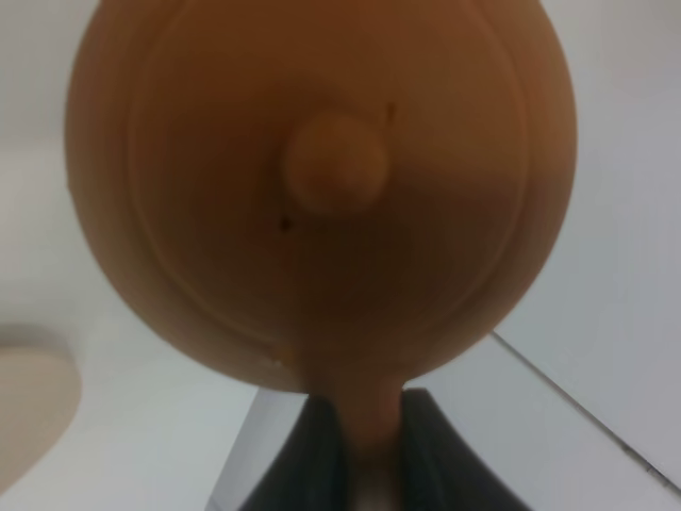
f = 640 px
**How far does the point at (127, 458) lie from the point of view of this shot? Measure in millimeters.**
375 mm

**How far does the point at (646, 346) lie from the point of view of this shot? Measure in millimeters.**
313 mm

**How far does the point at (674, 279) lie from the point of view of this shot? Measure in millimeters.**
300 mm

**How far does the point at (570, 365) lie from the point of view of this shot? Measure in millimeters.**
333 mm

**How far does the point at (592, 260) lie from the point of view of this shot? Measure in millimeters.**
314 mm

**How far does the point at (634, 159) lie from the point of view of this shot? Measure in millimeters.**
298 mm

